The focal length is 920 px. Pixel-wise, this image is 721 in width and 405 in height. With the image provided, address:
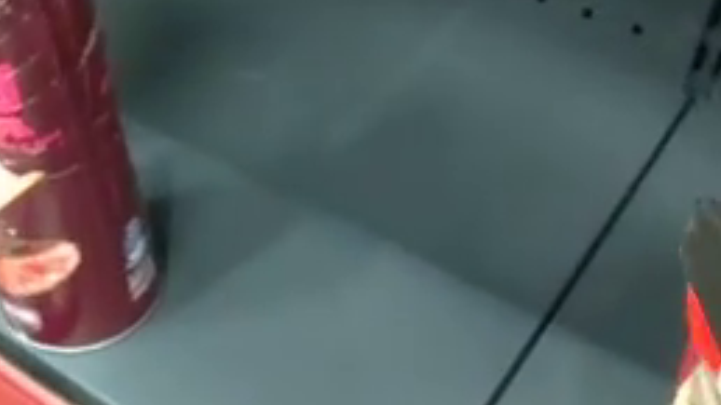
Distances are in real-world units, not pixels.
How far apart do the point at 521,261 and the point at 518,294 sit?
0.054 feet

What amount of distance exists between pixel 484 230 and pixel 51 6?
0.658 feet

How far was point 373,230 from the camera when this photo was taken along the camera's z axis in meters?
0.375

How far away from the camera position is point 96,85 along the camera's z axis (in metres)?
0.266

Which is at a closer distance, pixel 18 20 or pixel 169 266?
pixel 18 20

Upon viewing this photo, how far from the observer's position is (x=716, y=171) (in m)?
0.400

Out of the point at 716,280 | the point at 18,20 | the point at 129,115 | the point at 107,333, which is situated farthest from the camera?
the point at 129,115

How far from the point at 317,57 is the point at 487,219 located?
12.6cm

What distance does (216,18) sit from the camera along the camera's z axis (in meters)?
0.471

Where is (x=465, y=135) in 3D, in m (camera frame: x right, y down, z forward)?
(0.045, -0.029, 0.413)

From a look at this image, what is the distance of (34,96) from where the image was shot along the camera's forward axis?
247mm

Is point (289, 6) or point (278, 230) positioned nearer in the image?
point (278, 230)

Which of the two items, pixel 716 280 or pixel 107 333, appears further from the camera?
pixel 107 333

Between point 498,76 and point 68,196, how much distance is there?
22.9cm

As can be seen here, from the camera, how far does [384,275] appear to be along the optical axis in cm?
36.0

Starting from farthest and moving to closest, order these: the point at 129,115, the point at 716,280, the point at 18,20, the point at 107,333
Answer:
the point at 129,115, the point at 107,333, the point at 18,20, the point at 716,280

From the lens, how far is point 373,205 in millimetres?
385

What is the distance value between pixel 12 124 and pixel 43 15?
34 millimetres

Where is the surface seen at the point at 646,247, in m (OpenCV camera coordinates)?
(0.111, 0.018, 0.371)

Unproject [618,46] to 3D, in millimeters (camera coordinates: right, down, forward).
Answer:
(121, -73, 451)

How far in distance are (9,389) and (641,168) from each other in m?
0.271

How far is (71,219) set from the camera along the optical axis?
28.6 cm

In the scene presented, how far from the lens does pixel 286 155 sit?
404 millimetres
